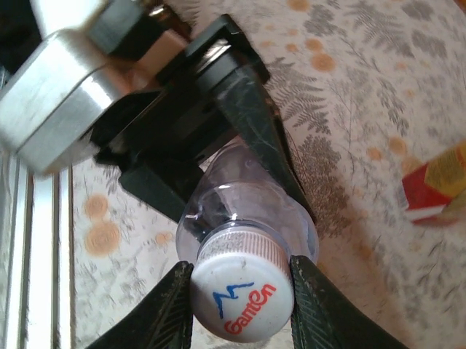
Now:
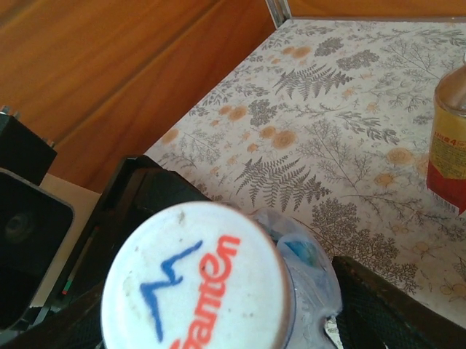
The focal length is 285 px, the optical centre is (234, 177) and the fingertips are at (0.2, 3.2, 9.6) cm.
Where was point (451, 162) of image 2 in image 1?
[443, 175]
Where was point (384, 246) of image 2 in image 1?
[339, 197]
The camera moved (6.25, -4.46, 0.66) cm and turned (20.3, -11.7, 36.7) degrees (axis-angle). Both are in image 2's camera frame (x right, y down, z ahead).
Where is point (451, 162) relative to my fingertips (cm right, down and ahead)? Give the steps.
Same point in image 1: (443, 175)
Lens distortion: small
Without the rotation = (443, 175) rotated by (-20.3, 11.7, -36.7) degrees = (518, 112)
Disparity in x = 518 - 451 = 67 px
Pixels from centre = 518 - 234 = 284 px
Depth = (focal length · move right - pixels from centre · move ahead) / disparity = (285 · 6.25 - 284 · 0.66) / 67 = (1781.25 - 187.44) / 67 = 1593.81 / 67 = 23.8 cm
Right of the camera ≈ 18.5 cm
Down from the camera ≈ -1.2 cm
From the fingertips = (right, down, depth) - fingertips = (18.5, -1.2, 23.8) - (0.2, 3.2, 9.6) = (18.3, -4.4, 14.2) cm
Between the fingers? no
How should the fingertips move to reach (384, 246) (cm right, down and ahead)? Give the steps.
Same point in image 1: (339, 197)
Lens distortion: small
Without the rotation = (339, 197) rotated by (-20.3, 11.7, -36.7) degrees = (438, 205)
Disparity in x = 438 - 384 = 54 px
Pixels from centre = 438 - 234 = 204 px
Depth = (focal length · move right - pixels from centre · move ahead) / disparity = (285 · 6.25 - 204 · 0.66) / 54 = (1781.25 - 134.64) / 54 = 1646.61 / 54 = 30.5 cm
Right of the camera ≈ 16.3 cm
Down from the camera ≈ 7.4 cm
From the fingertips = (right, down, depth) - fingertips = (16.3, 7.4, 30.5) - (0.2, 3.2, 9.6) = (16.1, 4.2, 20.9) cm
Between the fingers? no
